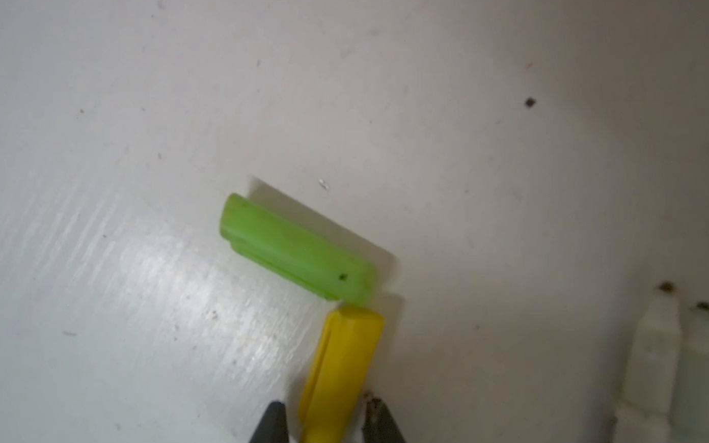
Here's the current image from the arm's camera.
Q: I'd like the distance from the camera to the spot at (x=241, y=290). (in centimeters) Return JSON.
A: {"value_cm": 9.5}
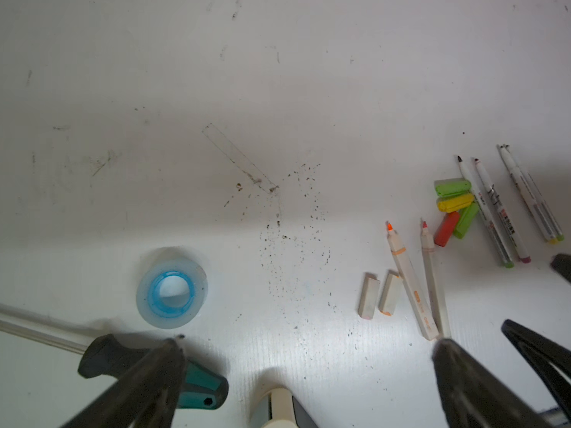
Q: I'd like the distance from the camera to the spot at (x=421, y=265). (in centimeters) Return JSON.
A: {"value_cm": 26.9}
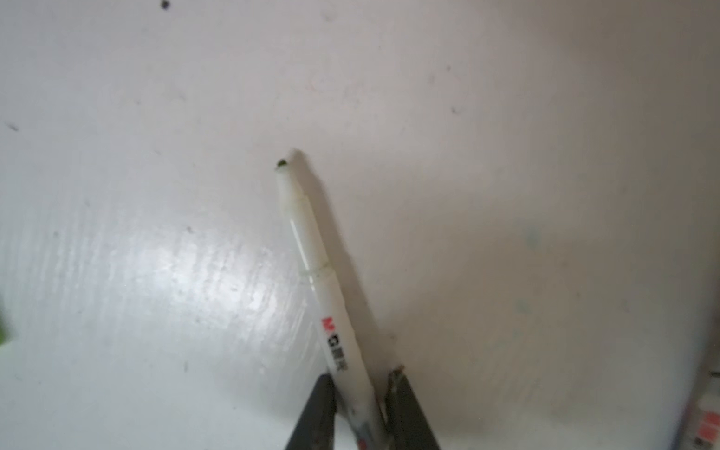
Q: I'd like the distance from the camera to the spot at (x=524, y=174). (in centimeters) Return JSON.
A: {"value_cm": 8.4}
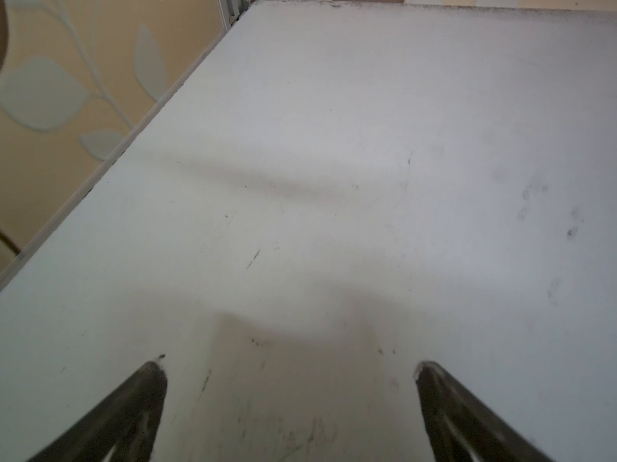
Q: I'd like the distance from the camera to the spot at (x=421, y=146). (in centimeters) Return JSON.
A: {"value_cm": 19.7}
